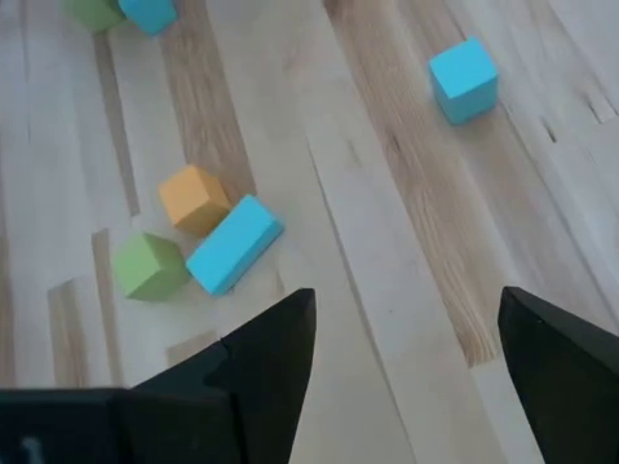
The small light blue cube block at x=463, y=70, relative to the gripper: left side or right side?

right

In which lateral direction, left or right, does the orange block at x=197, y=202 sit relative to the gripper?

left

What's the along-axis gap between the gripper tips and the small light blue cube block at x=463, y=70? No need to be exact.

roughly 6 inches

